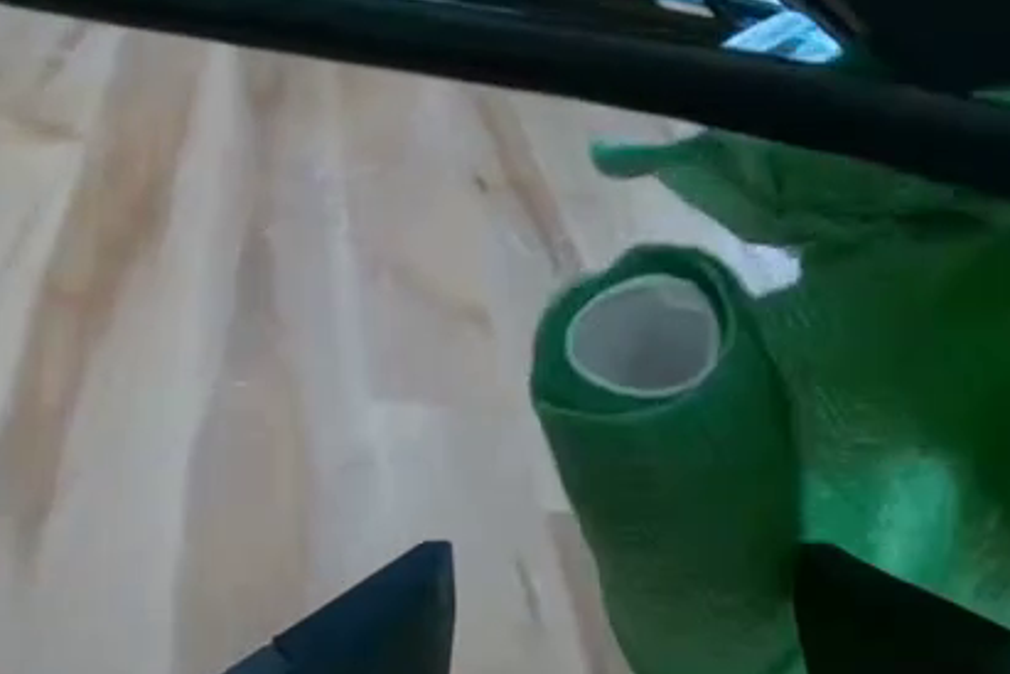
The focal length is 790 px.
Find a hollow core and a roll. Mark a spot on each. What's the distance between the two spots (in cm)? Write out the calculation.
Hollow core: at (642, 335), depth ≈ 9.3 cm
Roll: at (684, 559), depth ≈ 9.7 cm
Gap in the image plane ≈ 2.7 cm
Depth gap = 9.7 − 9.3 = 0.4 cm
Distance = √(gap in the image plane² + depth gap²) = √(2.7² + 0.4²) = 2.7 cm
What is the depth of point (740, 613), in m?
0.104
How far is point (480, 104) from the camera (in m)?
0.383
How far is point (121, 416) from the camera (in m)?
0.199
